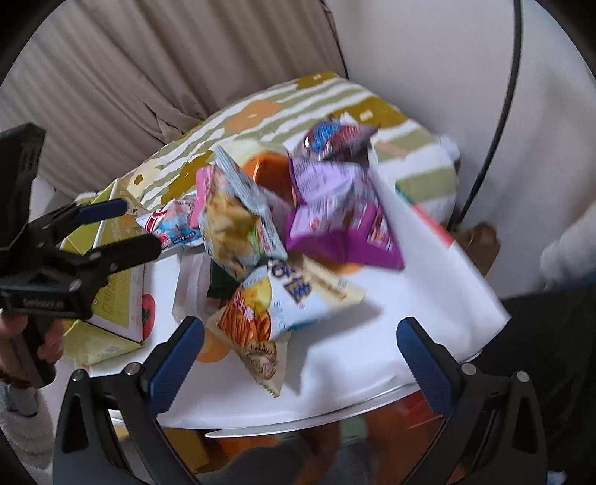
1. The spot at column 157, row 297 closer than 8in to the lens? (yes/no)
No.
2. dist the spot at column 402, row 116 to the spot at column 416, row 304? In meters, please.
0.679m.
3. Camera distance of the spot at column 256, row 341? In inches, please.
6.9in.
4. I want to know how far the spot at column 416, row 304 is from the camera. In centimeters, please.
20.4cm.
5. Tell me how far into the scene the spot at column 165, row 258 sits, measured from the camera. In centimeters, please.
36.0cm.
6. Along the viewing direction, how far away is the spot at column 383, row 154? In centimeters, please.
56.3cm.
